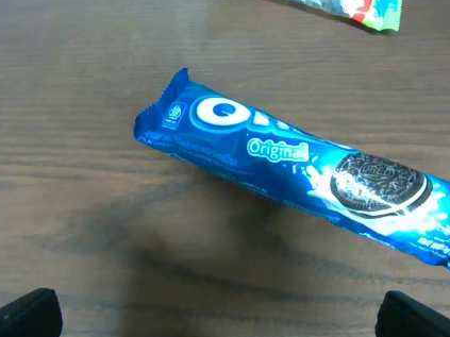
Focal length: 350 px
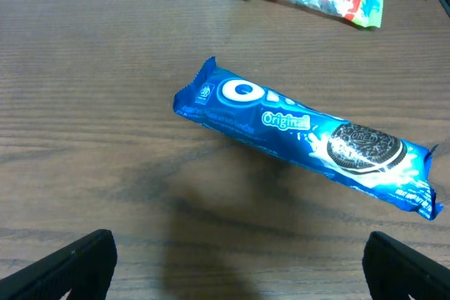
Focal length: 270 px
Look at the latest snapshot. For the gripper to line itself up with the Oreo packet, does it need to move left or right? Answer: right
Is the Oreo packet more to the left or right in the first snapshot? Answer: right
